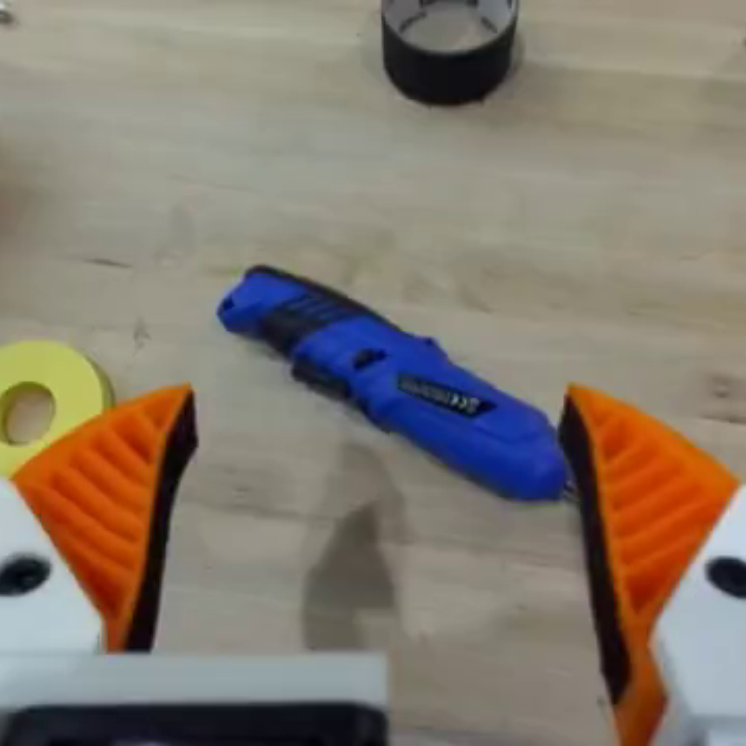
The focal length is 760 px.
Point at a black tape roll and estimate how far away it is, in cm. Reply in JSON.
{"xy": [446, 34], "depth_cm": 45.6}
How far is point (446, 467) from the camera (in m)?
0.407
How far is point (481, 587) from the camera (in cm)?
38.5
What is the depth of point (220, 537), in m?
0.402
